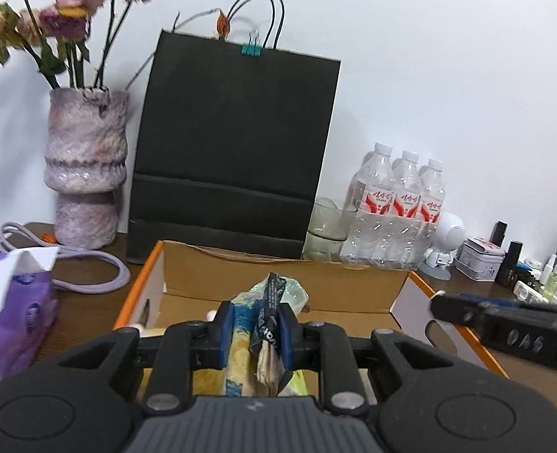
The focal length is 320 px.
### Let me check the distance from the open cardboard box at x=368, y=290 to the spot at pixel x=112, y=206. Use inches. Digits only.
15.2

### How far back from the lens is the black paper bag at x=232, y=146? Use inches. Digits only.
15.7

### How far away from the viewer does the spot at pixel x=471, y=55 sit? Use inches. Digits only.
20.0

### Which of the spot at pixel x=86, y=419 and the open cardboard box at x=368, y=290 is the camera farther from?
open cardboard box at x=368, y=290

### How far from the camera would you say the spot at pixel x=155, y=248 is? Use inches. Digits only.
12.3

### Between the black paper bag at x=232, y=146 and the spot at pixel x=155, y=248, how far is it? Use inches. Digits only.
6.6

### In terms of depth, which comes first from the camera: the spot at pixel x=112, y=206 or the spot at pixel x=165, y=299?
spot at pixel x=165, y=299

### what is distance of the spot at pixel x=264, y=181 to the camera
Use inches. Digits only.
16.4

